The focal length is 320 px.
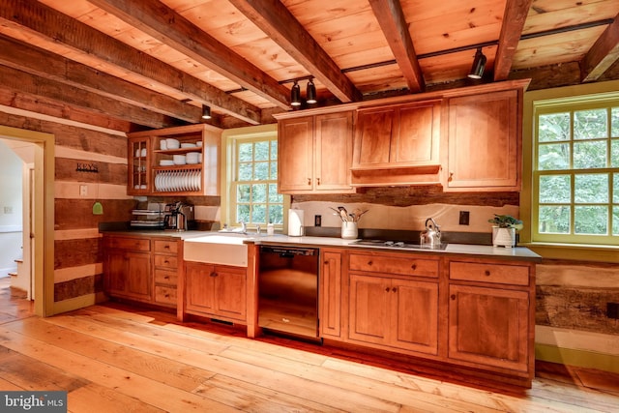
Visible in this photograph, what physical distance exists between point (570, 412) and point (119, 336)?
3606mm

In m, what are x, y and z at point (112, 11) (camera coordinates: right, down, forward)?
(-1.02, -1.01, 1.66)

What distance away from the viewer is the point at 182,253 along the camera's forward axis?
347 centimetres

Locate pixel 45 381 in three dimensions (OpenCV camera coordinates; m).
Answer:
(-1.86, 1.23, 2.26)

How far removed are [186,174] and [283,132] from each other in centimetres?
153

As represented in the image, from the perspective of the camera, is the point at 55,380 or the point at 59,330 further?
the point at 59,330

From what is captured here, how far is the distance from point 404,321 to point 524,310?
0.83 m

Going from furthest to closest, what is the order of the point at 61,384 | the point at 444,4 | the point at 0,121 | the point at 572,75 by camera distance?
the point at 0,121 → the point at 572,75 → the point at 61,384 → the point at 444,4

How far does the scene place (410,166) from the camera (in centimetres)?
279

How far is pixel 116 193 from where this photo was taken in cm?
432

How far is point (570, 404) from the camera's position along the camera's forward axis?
2.06m

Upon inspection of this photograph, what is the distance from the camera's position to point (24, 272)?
452 centimetres

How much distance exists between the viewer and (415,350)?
2514 millimetres

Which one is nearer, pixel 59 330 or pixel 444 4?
pixel 444 4

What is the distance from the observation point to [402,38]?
2.00m

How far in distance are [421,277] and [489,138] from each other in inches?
48.9

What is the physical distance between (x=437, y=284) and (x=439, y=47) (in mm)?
1794

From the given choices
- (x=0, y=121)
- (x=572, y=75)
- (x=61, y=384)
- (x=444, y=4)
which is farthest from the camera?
(x=0, y=121)

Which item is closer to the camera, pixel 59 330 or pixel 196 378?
pixel 196 378

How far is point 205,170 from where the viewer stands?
3.95 m

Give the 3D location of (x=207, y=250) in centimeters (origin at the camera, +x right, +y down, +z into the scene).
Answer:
(-105, 45, 329)

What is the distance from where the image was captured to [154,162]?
14.1 feet

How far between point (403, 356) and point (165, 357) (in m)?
1.97
